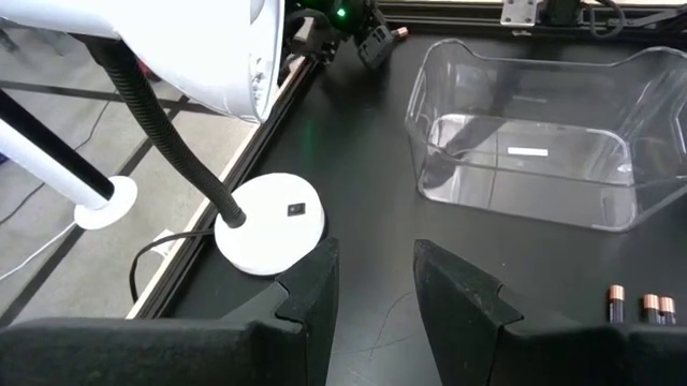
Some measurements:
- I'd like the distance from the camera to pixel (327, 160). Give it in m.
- Around 0.498 m.
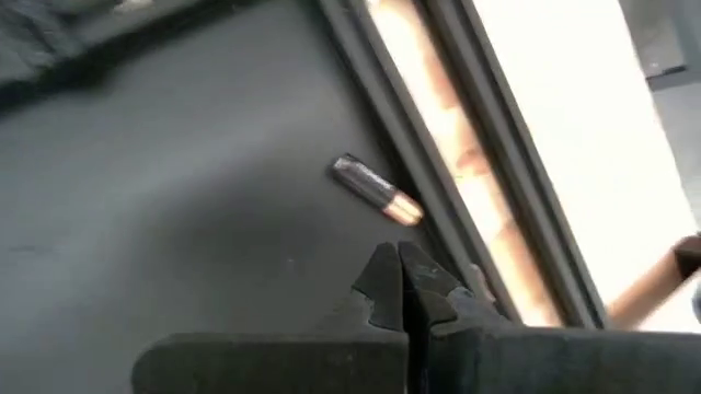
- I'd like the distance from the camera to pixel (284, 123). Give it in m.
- Around 0.171 m.
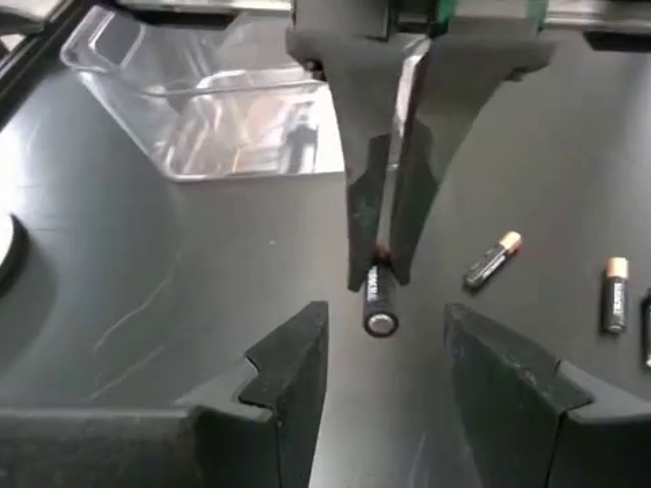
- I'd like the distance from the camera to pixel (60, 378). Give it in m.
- Around 0.281 m.
